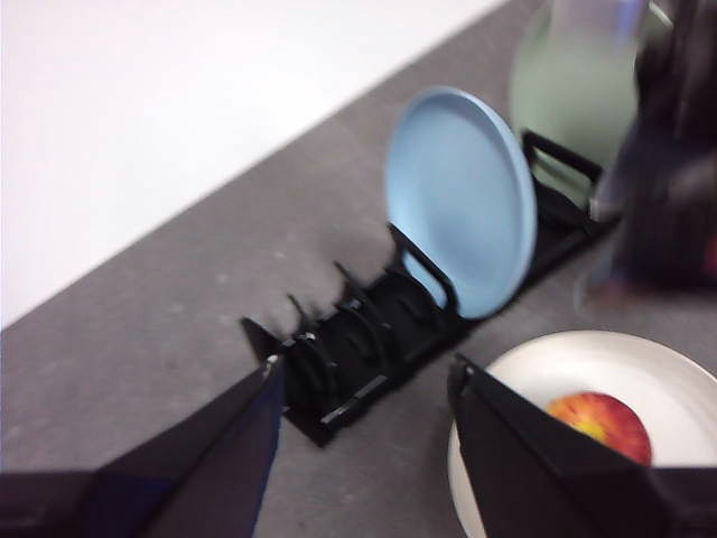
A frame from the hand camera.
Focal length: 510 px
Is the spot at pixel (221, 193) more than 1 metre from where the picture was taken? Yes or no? No.
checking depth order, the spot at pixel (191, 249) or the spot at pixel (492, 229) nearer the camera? The spot at pixel (492, 229).
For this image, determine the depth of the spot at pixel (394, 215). Around 0.520 metres.
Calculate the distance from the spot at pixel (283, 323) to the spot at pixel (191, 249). Around 0.233 metres.
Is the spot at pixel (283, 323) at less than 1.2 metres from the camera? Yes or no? Yes.
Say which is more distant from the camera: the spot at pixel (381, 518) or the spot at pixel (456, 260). The spot at pixel (456, 260).
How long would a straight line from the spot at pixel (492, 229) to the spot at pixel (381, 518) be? Around 0.252 metres.
